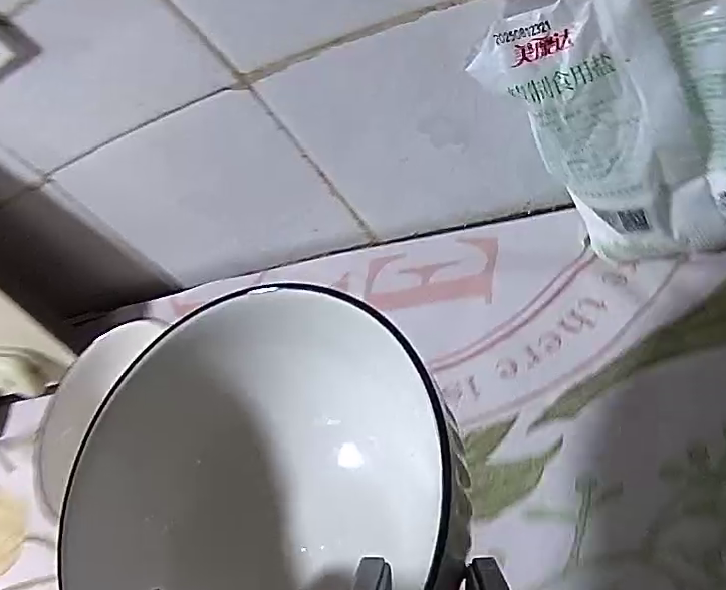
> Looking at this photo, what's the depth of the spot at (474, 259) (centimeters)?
38 centimeters
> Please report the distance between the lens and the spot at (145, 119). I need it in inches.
14 inches
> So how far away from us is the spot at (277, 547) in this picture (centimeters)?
19 centimeters
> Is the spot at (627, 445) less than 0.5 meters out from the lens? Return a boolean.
true
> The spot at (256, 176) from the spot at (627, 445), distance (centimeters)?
23 centimeters
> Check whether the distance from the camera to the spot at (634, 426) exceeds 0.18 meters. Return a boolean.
true
